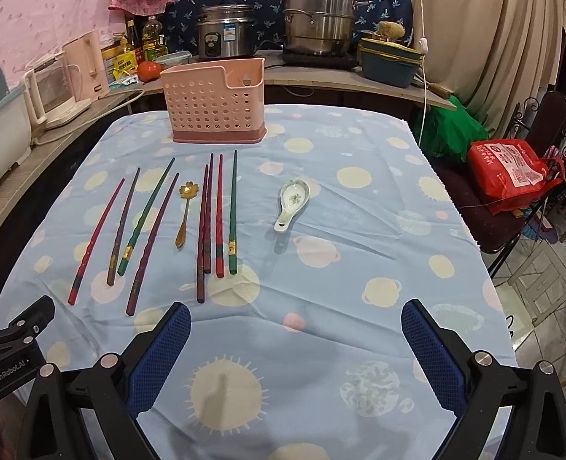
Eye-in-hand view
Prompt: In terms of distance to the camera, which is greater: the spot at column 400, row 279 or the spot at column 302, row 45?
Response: The spot at column 302, row 45.

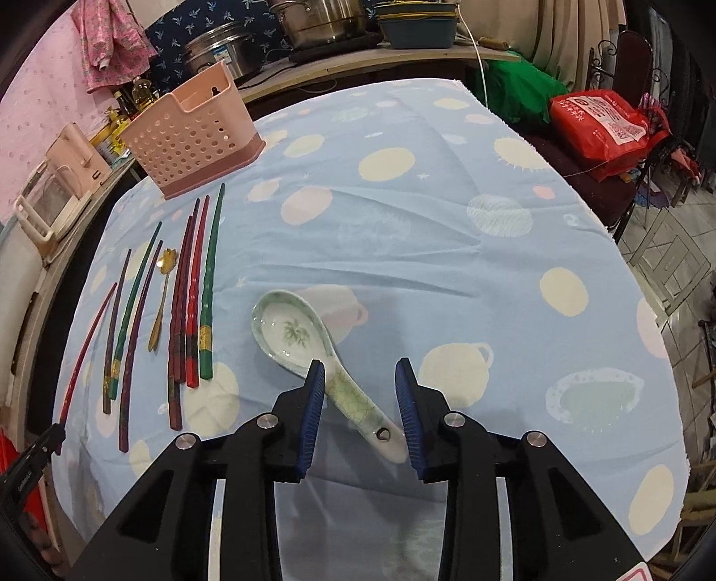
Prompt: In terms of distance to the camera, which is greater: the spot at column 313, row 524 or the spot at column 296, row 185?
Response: The spot at column 296, row 185.

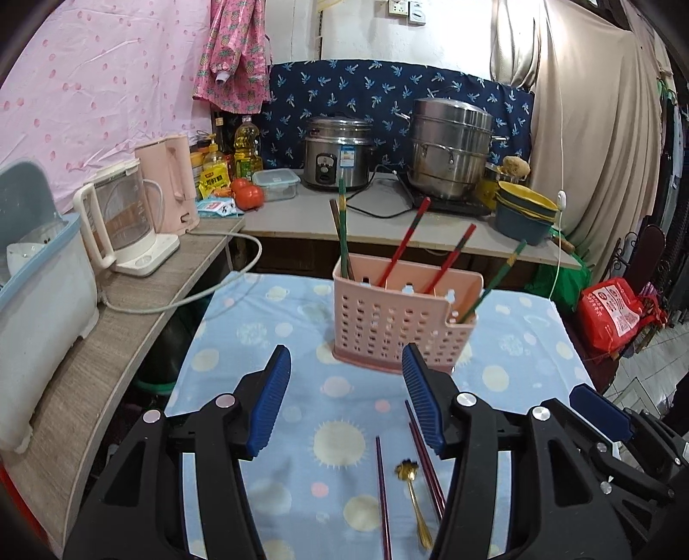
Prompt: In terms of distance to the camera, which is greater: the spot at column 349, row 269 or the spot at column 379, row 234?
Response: The spot at column 379, row 234.

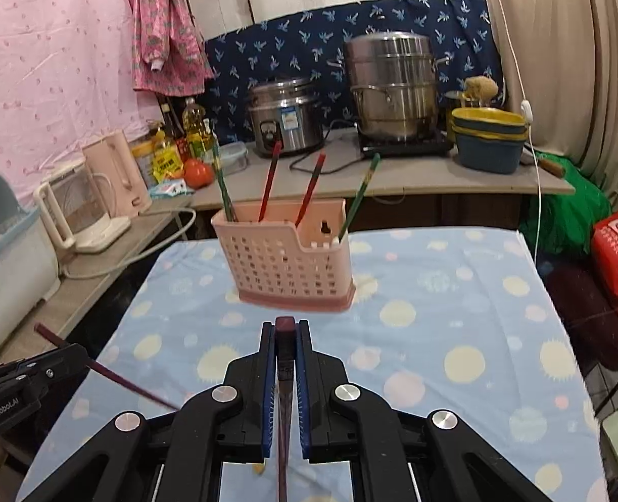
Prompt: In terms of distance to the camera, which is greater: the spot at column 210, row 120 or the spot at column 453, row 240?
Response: The spot at column 210, row 120.

